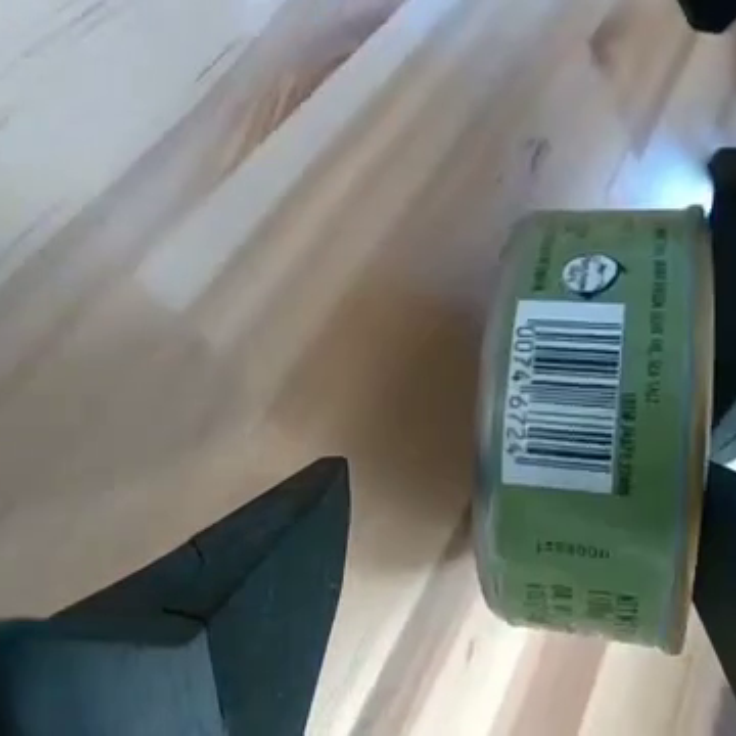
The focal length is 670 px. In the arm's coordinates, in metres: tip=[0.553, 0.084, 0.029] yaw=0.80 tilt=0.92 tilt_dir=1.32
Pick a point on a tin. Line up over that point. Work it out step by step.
Tin: pixel (593, 428)
Spot straight below the gripper: (381, 469)
Error right in the image ≈ -0.009 m (as if seen from straight overhead; perspective puts the point's pixel right of the landing spot)
Error up in the image ≈ 0.009 m
Image right, in the arm's axes = (cos(yaw), sin(yaw)) = (cos(0.80), sin(0.80)) = (0.697, 0.717)
Image up, in the arm's axes = (-sin(yaw), cos(yaw)) = (-0.717, 0.697)
Move = error right * image right + error up * image up = -0.009 * (0.697, 0.717) + 0.009 * (-0.717, 0.697) = (-0.013, 0.000) m
Goal = tip + move = (0.553, 0.084) + (-0.013, 0.000) = (0.540, 0.084) m
Length of the move = sqrt((-0.013)^2 + 0.000^2) = 0.013 m
Already lined up (within 0.02 m)? 0.013 < 0.02, so yes
